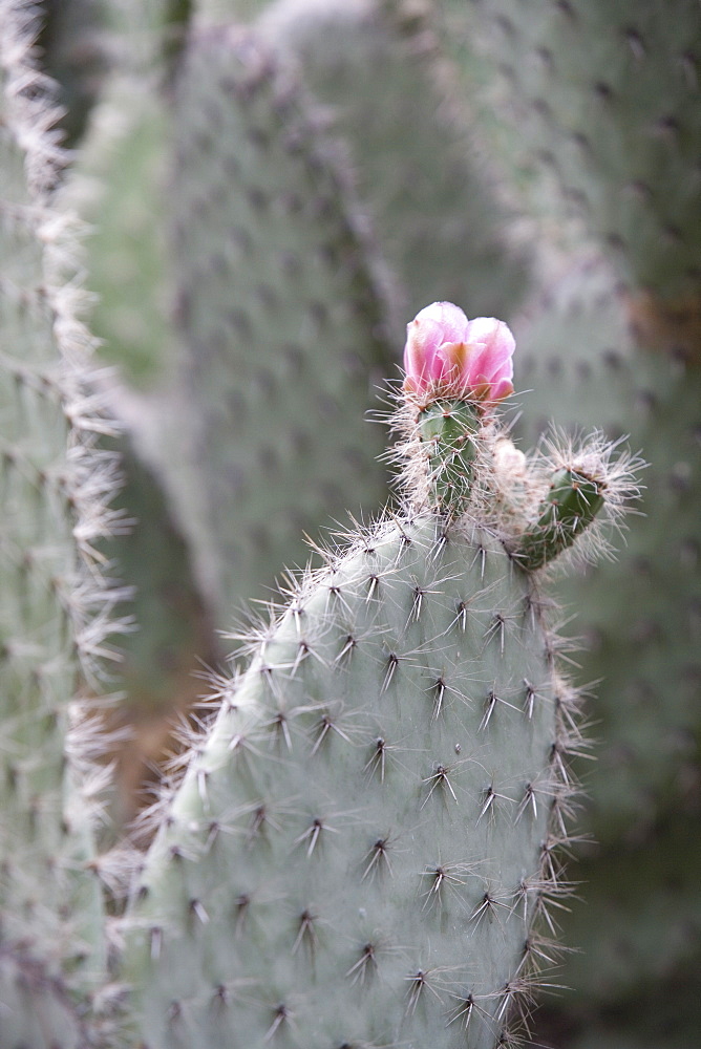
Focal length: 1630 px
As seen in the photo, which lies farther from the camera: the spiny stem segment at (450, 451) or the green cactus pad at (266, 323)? the green cactus pad
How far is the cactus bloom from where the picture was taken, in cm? 53.5 cm
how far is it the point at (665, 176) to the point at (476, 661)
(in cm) 28.4 cm
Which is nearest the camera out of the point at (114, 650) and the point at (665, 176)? the point at (665, 176)
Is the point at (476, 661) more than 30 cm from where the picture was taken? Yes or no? yes
